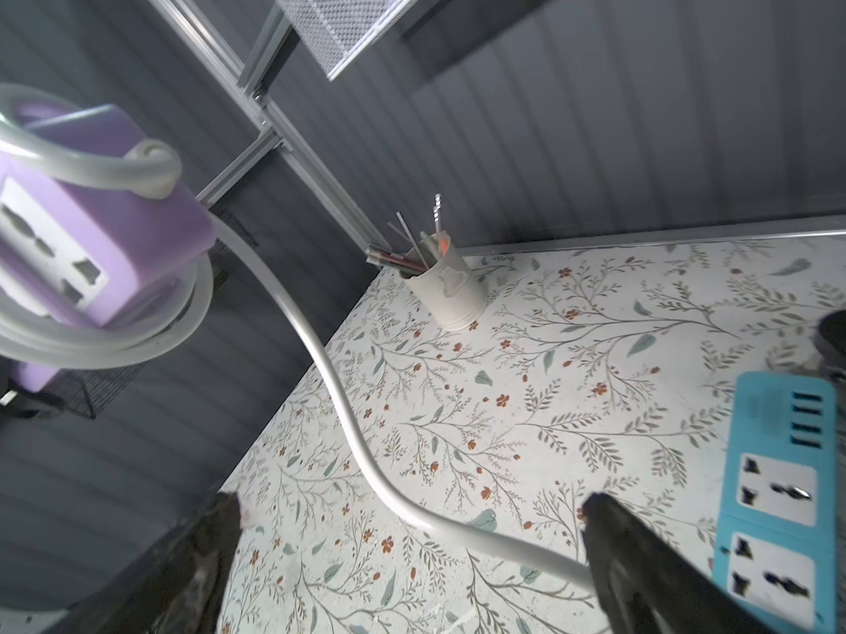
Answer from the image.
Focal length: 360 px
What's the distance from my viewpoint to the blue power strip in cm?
~21.2 centimetres
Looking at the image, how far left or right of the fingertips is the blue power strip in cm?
21.6 centimetres to the right
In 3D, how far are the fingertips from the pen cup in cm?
~42.2 centimetres
